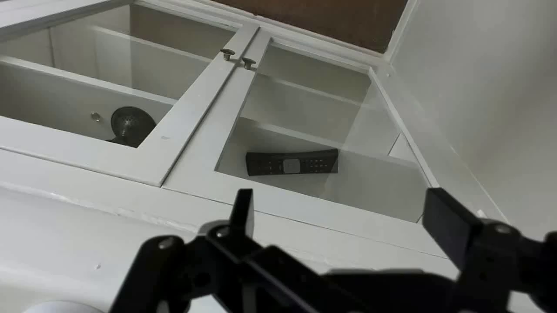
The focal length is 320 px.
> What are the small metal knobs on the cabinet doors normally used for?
They are used for pulling the doors open and closed.
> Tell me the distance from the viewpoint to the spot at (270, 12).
110.8cm
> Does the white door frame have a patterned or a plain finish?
Plain, painted white
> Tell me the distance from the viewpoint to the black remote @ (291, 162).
56.8cm
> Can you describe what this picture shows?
A black gripper is in front of a white cabinet with glass-paned doors, with a black remote and a dark rounded object behind the glass.
